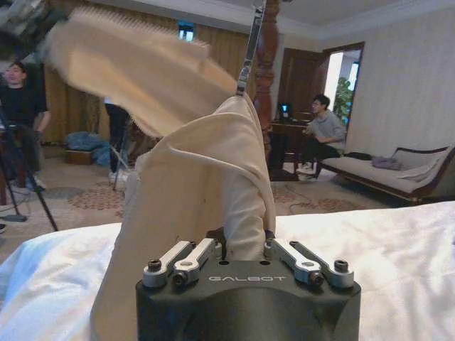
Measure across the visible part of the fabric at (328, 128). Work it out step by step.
Physical size ≈ 50.4 cm
Endpoints: (315, 117), (344, 141)
Size in pixels = √((344 - 315)² + (141 - 117)²) = 38 px
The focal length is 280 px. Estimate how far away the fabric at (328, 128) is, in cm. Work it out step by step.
Distance from the camera = focal length × physical size / size in pixels = 280 × 50.4 / 38 = 371.4 cm
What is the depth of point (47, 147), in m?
4.449
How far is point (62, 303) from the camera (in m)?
0.483
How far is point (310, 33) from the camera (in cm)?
491.5
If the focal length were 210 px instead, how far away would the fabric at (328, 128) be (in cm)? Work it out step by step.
Distance from the camera = focal length × physical size / size in pixels = 210 × 50.4 / 38 = 278.5 cm
